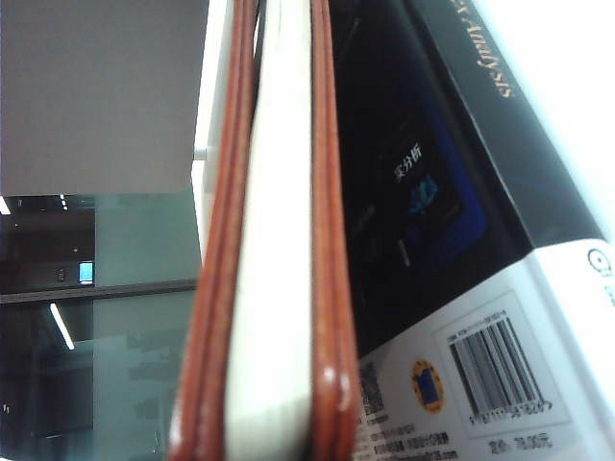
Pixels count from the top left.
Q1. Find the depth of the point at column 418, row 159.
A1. 13.2cm.

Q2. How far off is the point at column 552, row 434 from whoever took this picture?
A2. 9.3cm.

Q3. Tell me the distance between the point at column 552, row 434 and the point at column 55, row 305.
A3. 323.8cm.

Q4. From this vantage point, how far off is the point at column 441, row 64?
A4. 12.3cm.

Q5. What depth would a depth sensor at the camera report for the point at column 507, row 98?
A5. 11.6cm.

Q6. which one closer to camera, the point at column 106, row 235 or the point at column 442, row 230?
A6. The point at column 442, row 230.

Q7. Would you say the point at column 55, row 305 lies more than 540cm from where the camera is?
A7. No.

